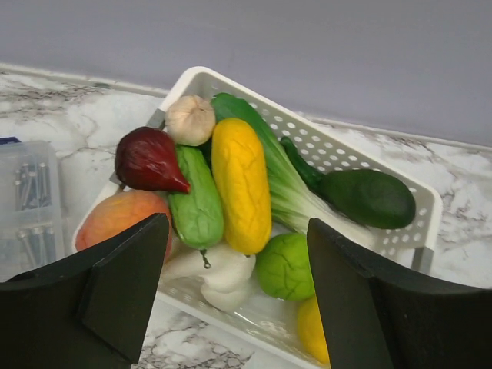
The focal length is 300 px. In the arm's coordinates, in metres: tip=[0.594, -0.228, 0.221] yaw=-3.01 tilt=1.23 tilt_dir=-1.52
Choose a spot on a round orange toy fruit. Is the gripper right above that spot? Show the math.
Round orange toy fruit: pixel (124, 209)
Where the gripper would land: (209, 256)
Error right in the image: about -0.065 m
Error up in the image: about 0.024 m
Image right, in the arm's axes = (cos(yaw), sin(yaw)) = (cos(-3.01), sin(-3.01)) = (-0.991, -0.131)
Image up, in the arm's axes = (-sin(yaw), cos(yaw)) = (0.131, -0.991)
Move = error right * image right + error up * image up = -0.065 * (-0.991, -0.131) + 0.024 * (0.131, -0.991) = (0.068, -0.015) m
New position = tip + move = (0.594, -0.228) + (0.068, -0.015) = (0.662, -0.243) m
Length of the move = sqrt(0.068^2 + (-0.015)^2) = 0.070 m
Lined up (within 0.02 m)? 0.070 >= 0.02, so no
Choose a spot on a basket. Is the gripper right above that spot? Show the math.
Basket: pixel (264, 322)
Where the gripper would land: (209, 256)
Error right in the image: about 0.067 m
Error up in the image: about -0.059 m
Image right, in the arm's axes = (cos(yaw), sin(yaw)) = (cos(-3.01), sin(-3.01)) = (-0.991, -0.131)
Image up, in the arm's axes = (-sin(yaw), cos(yaw)) = (0.131, -0.991)
Move = error right * image right + error up * image up = 0.067 * (-0.991, -0.131) + (-0.059) * (0.131, -0.991) = (-0.074, 0.050) m
New position = tip + move = (0.594, -0.228) + (-0.074, 0.050) = (0.520, -0.178) m
Length of the move = sqrt((-0.074)^2 + 0.050^2) = 0.089 m
Lined up (within 0.02 m)? 0.089 >= 0.02, so no
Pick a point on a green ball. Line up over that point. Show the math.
Green ball: pixel (282, 268)
Where the gripper would land: (209, 256)
Error right in the image: about 0.067 m
Error up in the image: about -0.010 m
Image right, in the arm's axes = (cos(yaw), sin(yaw)) = (cos(-3.01), sin(-3.01)) = (-0.991, -0.131)
Image up, in the arm's axes = (-sin(yaw), cos(yaw)) = (0.131, -0.991)
Move = error right * image right + error up * image up = 0.067 * (-0.991, -0.131) + (-0.010) * (0.131, -0.991) = (-0.068, 0.001) m
New position = tip + move = (0.594, -0.228) + (-0.068, 0.001) = (0.526, -0.227) m
Length of the move = sqrt((-0.068)^2 + 0.001^2) = 0.068 m
Already lined up (within 0.02 m)? 0.068 >= 0.02, so no
